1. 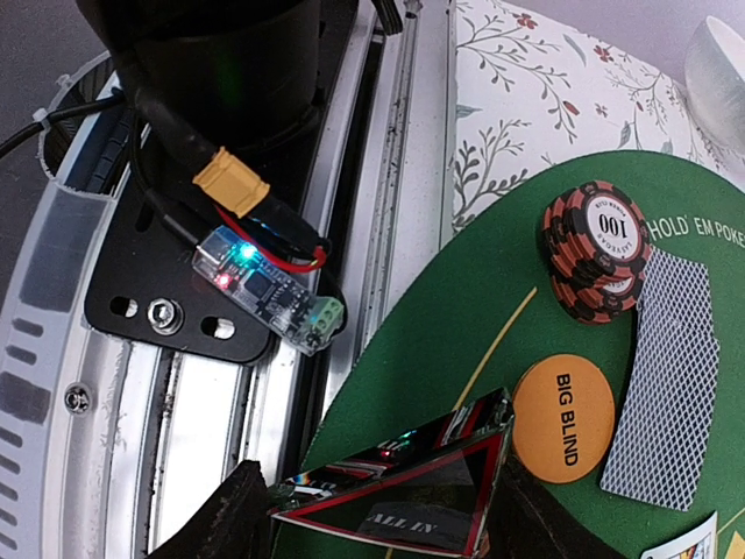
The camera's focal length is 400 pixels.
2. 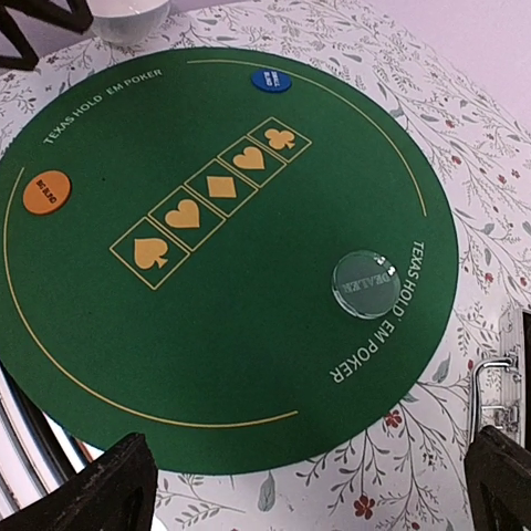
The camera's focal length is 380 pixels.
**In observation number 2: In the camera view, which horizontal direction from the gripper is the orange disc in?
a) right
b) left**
b) left

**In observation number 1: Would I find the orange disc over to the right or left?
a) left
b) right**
b) right

